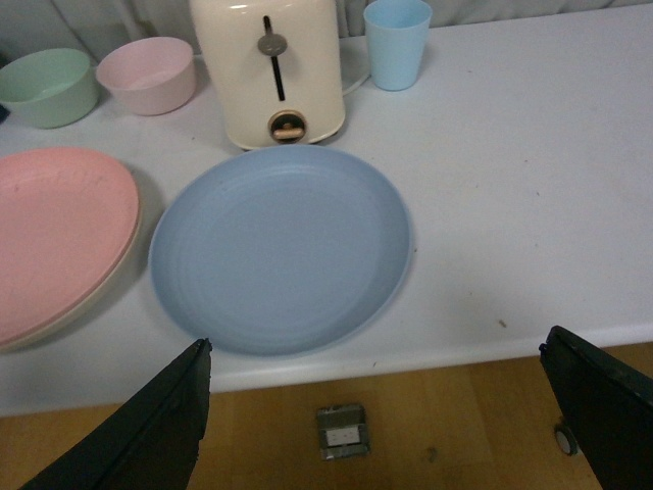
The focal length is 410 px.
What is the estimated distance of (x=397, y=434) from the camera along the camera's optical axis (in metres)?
0.99

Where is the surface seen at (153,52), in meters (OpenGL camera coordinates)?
(-0.233, 0.264, -0.539)

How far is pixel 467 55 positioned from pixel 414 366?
1.464 feet

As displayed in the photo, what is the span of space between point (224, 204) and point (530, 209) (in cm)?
29.6

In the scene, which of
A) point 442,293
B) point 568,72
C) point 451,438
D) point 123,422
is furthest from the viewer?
point 451,438

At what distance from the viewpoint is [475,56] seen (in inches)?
21.58

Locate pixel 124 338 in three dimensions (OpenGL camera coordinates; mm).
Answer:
(-169, -74, -336)

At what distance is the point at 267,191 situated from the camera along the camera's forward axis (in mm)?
412

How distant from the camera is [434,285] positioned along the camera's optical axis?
0.35 meters

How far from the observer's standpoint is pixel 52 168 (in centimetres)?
43.9

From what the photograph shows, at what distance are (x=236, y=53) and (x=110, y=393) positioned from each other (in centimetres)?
29.8

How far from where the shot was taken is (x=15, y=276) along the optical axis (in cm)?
37.2

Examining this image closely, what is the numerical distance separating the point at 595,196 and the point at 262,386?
0.36 m

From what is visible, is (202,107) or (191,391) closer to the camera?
(191,391)

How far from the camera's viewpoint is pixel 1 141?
50.6 cm

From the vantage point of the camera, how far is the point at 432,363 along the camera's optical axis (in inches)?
12.28

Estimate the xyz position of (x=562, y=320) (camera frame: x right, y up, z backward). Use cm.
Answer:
(18.7, -5.6, -32.0)

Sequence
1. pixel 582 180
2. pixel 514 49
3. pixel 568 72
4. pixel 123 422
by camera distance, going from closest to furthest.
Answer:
pixel 123 422 < pixel 582 180 < pixel 568 72 < pixel 514 49

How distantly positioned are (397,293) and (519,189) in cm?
17.5

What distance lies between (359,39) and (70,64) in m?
0.40

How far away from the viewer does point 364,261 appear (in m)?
0.35

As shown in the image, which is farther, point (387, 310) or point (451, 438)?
point (451, 438)

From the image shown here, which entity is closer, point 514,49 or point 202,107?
point 202,107
